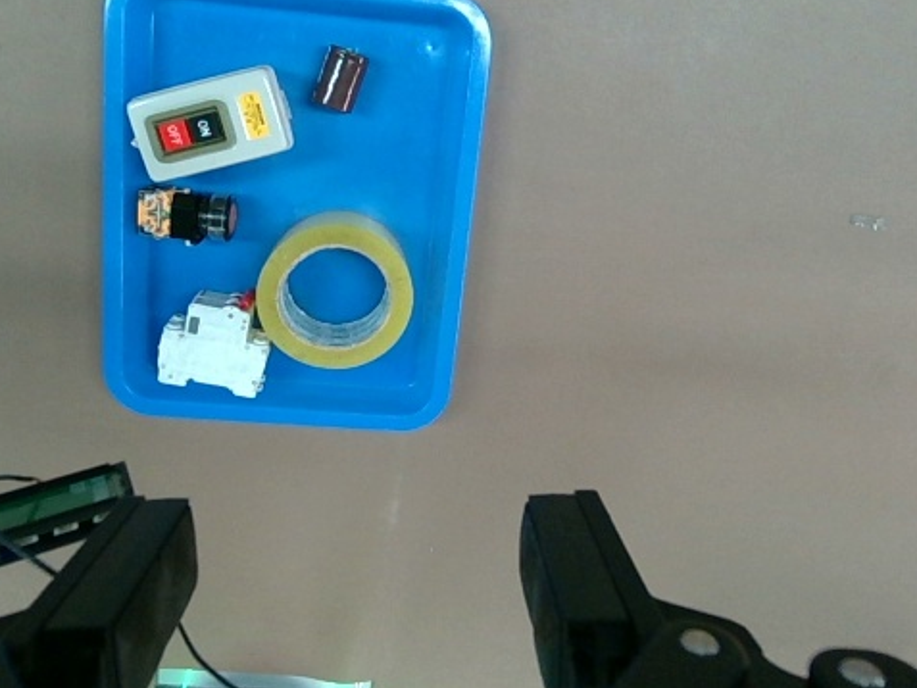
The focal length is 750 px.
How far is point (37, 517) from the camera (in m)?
0.420
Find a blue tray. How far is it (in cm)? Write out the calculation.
Pixel: (393, 160)
Opposite edges: (105, 184), (471, 206)
Apparent span = √((471 − 105)² + (206 − 184)²) = 367 px
Real span ≈ 26.2 cm
Distance from the camera = focal length × real span ÷ apparent span = 750 × 26.2 ÷ 367 = 53.5 cm
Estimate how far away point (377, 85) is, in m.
0.550
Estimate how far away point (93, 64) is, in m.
0.533
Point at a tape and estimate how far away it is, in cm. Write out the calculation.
Pixel: (320, 343)
Opposite edges: (256, 290), (412, 290)
Apparent span = 412 − 256 = 156 px
Real span ≈ 11.1 cm
Distance from the camera = focal length × real span ÷ apparent span = 750 × 11.1 ÷ 156 = 53.4 cm
